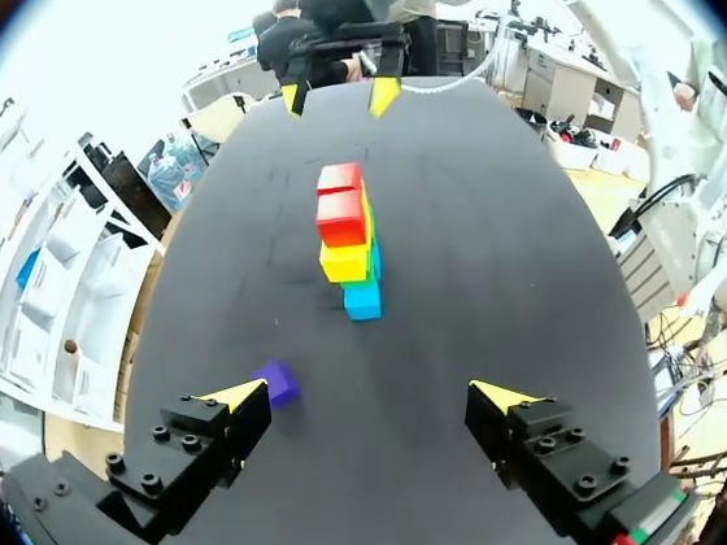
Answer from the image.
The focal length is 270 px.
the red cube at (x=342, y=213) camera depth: 18.4 cm
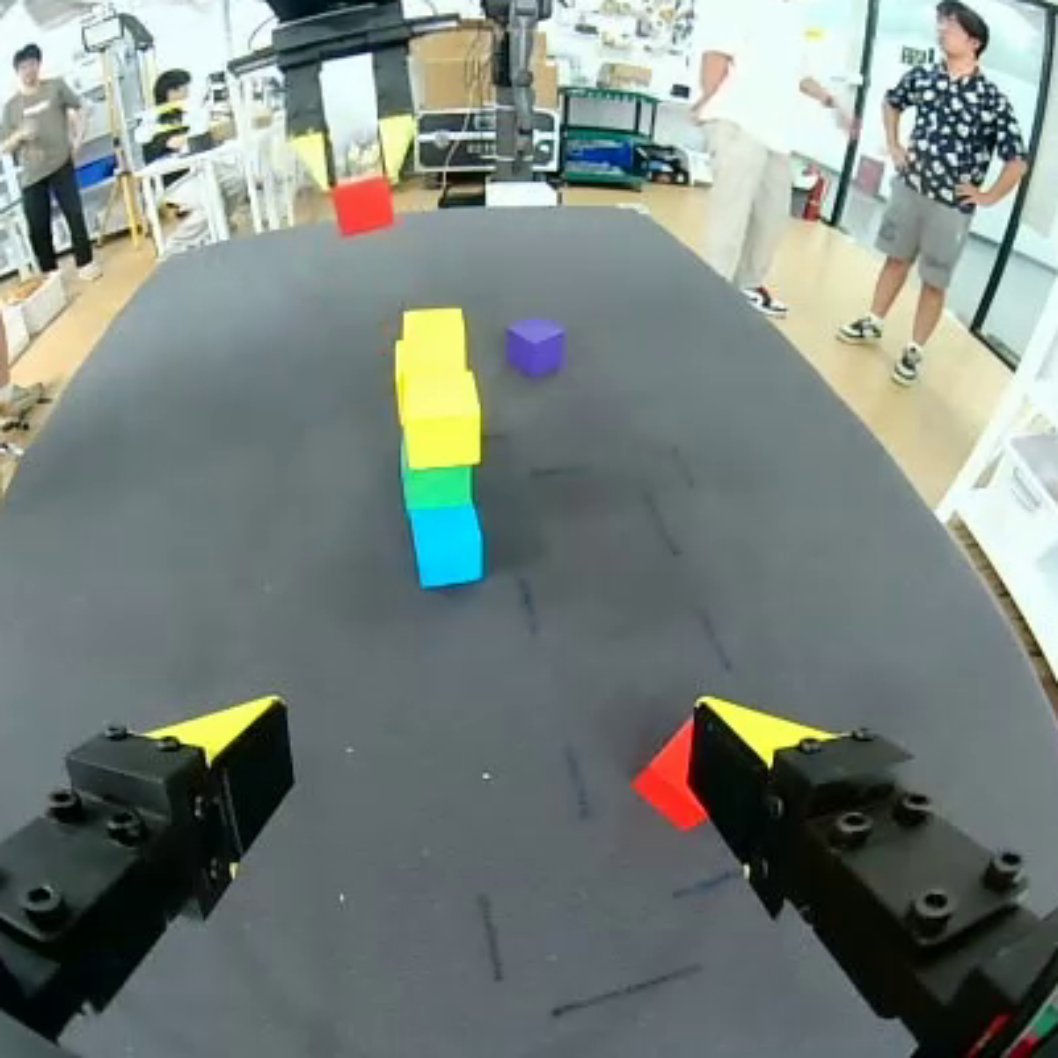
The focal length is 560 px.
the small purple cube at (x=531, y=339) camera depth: 37.6 cm
